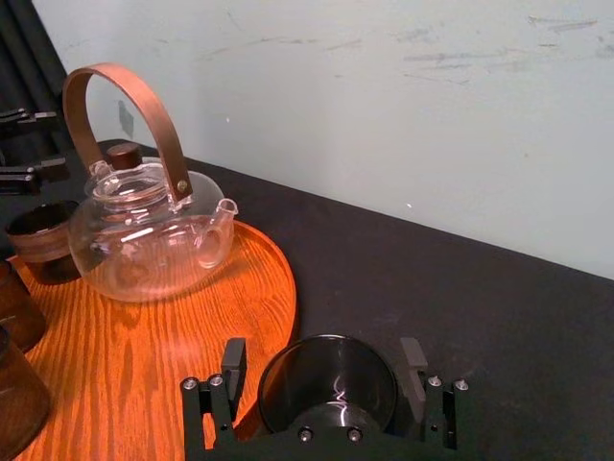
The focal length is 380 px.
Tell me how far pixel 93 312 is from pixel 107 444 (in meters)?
0.140

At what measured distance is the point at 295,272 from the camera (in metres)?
0.357

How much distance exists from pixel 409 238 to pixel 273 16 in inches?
11.38

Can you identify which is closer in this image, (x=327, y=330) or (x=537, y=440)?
(x=537, y=440)

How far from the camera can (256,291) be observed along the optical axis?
1.095 feet

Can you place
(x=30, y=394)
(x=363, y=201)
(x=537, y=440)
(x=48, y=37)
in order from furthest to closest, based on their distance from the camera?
(x=48, y=37) → (x=363, y=201) → (x=30, y=394) → (x=537, y=440)

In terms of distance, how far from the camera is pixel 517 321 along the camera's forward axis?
27.8cm

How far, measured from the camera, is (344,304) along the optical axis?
31.3 centimetres

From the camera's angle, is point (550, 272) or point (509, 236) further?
point (509, 236)

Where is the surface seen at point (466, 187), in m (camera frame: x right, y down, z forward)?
(0.153, -0.047, 0.366)

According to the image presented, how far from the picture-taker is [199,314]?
0.316 meters

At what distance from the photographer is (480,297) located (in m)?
0.304

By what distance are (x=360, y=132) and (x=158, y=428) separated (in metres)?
0.334

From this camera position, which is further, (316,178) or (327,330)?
(316,178)

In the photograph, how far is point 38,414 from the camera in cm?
24.0

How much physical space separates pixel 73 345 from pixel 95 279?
0.179 ft

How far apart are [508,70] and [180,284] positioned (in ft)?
1.055

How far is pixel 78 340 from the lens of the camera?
11.97 inches

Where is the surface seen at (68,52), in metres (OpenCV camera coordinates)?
(-0.528, -0.403, 0.821)

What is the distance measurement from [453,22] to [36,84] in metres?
0.975

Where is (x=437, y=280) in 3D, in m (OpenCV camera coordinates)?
(0.112, 0.039, 0.327)

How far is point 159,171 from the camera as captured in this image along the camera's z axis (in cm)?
32.9

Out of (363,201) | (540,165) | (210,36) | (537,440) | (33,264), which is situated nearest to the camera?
(537,440)
